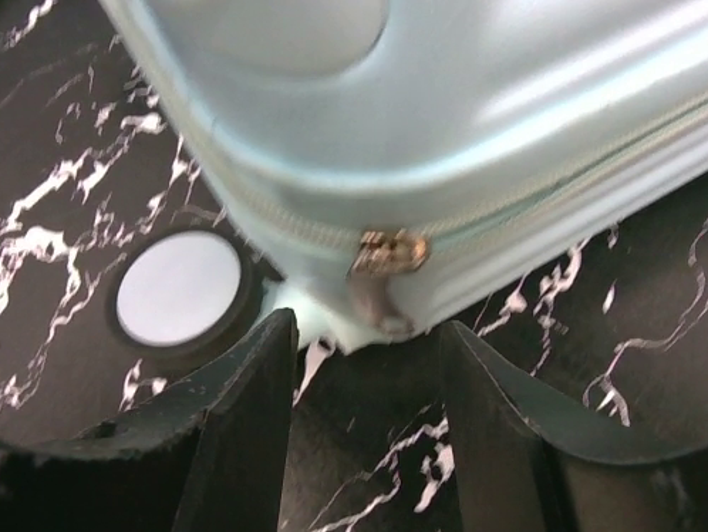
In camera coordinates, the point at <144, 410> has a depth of 8.9 cm.
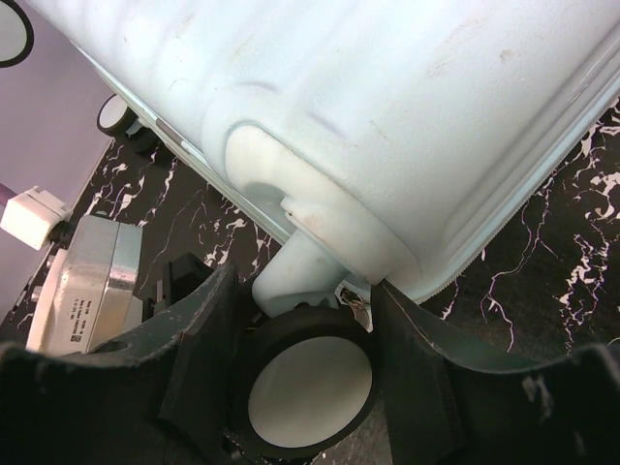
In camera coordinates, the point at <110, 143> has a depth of 48.5 cm.
